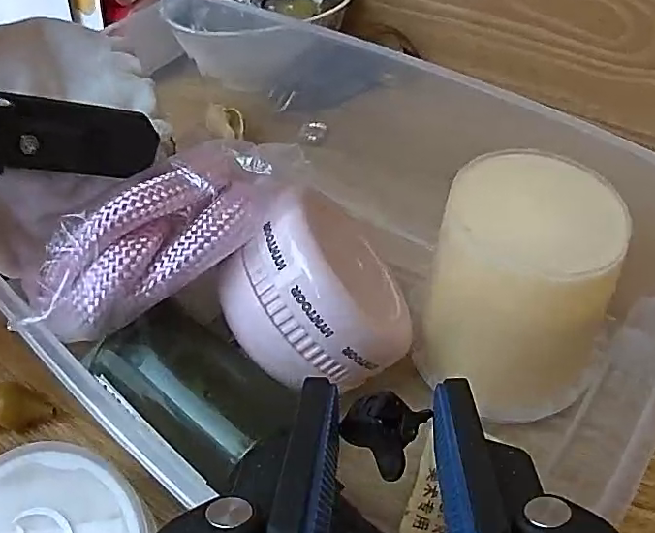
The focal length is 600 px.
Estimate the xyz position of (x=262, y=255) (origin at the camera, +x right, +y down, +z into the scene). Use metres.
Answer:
(-0.017, -0.003, 0.157)

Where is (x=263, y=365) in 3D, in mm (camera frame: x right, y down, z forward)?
(-18, 27, 164)

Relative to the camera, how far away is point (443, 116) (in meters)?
0.210

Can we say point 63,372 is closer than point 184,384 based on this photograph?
Yes

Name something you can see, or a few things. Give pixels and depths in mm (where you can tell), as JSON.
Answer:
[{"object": "cream candle", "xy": [525, 277], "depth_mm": 145}, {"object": "white lid", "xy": [41, 529]}, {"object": "pink round jar", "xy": [312, 306], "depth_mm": 152}, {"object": "gourd charm", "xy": [2, 403], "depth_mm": 185}]

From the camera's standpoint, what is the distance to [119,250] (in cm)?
14.4

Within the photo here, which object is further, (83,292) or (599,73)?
(599,73)

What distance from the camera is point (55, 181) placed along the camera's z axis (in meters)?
0.146

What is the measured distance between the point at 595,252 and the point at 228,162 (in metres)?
0.100

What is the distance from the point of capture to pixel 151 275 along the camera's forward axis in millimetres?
150

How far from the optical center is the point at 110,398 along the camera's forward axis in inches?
4.61

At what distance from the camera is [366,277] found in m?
0.168

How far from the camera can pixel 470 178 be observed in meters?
0.167

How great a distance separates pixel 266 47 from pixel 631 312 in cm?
18.9

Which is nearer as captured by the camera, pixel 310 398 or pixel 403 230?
pixel 310 398

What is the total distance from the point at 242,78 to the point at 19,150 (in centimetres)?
17.4

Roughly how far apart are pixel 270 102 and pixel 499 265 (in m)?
0.173

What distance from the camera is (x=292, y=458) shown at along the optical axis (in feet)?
0.295
